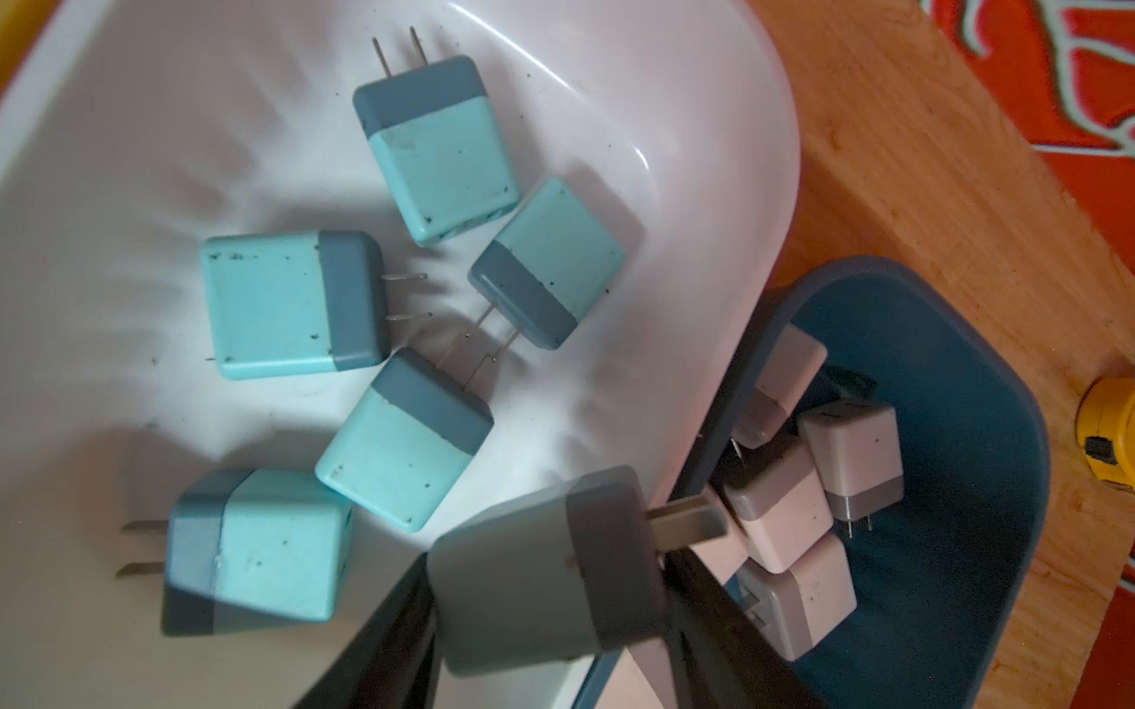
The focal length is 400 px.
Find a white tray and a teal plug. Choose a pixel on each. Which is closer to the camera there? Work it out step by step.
White tray: at (687, 173), depth ≈ 15.1 cm
Teal plug: at (423, 111), depth ≈ 12.4 cm
Depths: 12.4 < 15.1
Closer to the camera: teal plug
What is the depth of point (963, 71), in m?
0.23
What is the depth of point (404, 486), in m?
0.13
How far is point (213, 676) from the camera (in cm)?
14.5
